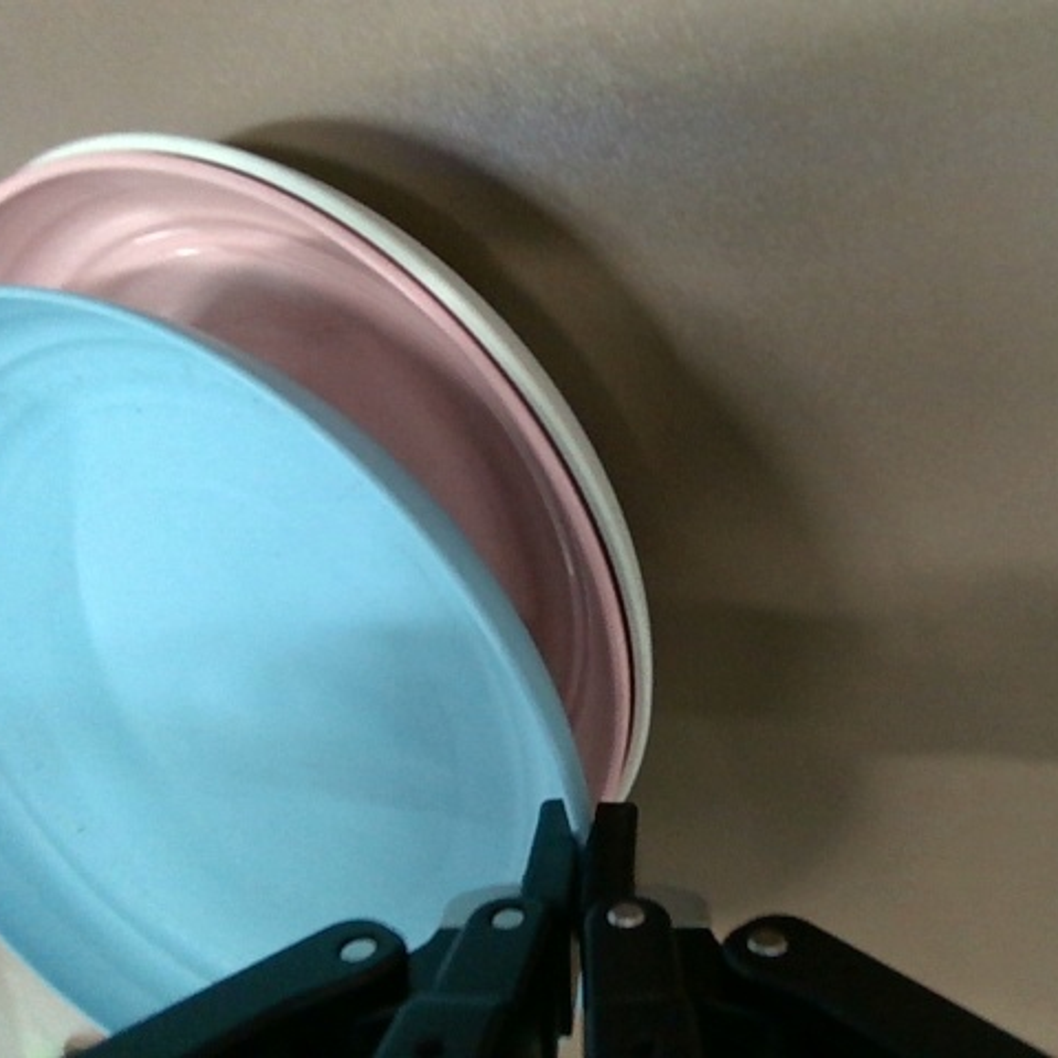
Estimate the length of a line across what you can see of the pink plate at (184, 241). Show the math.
Physical size ~ 14.4 cm
Edge pixels: (30, 168), (626, 633)
Apparent size = sqrt((626 - 30)**2 + (633 - 168)**2) = 756 px
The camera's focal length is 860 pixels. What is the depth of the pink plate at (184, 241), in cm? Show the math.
Depth = focal length * physical size / apparent size = 860 * 14.4 / 756 = 16.4 cm
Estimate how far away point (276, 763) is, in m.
0.200
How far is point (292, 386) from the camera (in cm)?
13.4
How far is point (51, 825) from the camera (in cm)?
22.0
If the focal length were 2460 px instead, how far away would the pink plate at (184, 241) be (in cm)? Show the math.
Depth = focal length * physical size / apparent size = 2460 * 14.4 / 756 = 46.9 cm
